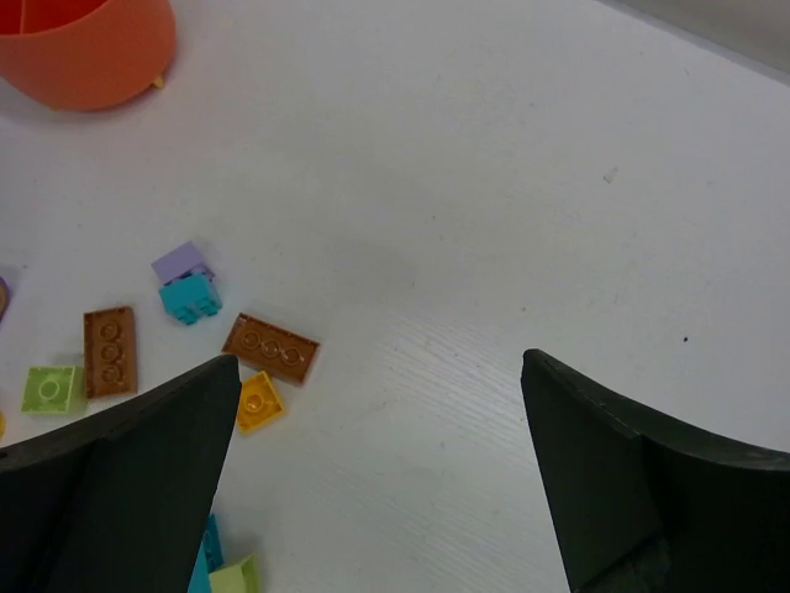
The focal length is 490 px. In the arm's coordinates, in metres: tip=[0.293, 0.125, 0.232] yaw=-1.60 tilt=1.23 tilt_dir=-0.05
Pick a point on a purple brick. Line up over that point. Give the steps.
Purple brick: pixel (185, 260)
Going straight down, the gripper lands at: (377, 430)
Gap right in the image ≈ -0.136 m
Gap up in the image ≈ 0.113 m
Image right, in the arm's axes = (cos(yaw), sin(yaw)) = (cos(-1.60), sin(-1.60)) = (-0.029, -1.000)
Image up, in the arm's axes = (-sin(yaw), cos(yaw)) = (1.000, -0.029)
Move = gap right × image right + gap up × image up = -0.136 × (-0.029, -1.000) + 0.113 × (1.000, -0.029) = (0.117, 0.133) m
New position = tip + move = (0.293, 0.125) + (0.117, 0.133) = (0.410, 0.258) m
Distance to move = √(0.117² + 0.133²) = 0.177 m
Lined up to begin with (within 0.02 m)? 0.177 ≥ 0.02, so no
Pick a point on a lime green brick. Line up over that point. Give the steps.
Lime green brick: pixel (56, 388)
Going straight down, the gripper lands at: (377, 430)
Gap right in the image ≈ -0.217 m
Gap up in the image ≈ 0.025 m
Image right, in the arm's axes = (cos(yaw), sin(yaw)) = (cos(-1.60), sin(-1.60)) = (-0.029, -1.000)
Image up, in the arm's axes = (-sin(yaw), cos(yaw)) = (1.000, -0.029)
Move = gap right × image right + gap up × image up = -0.217 × (-0.029, -1.000) + 0.025 × (1.000, -0.029) = (0.031, 0.216) m
New position = tip + move = (0.293, 0.125) + (0.031, 0.216) = (0.324, 0.341) m
Distance to move = √(0.031² + 0.216²) = 0.218 m
Lined up to begin with (within 0.02 m)? 0.218 ≥ 0.02, so no
